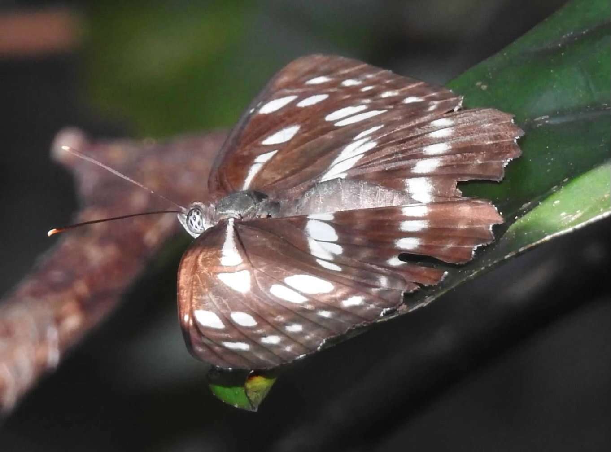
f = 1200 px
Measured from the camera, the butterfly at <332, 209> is 0.136 meters away.
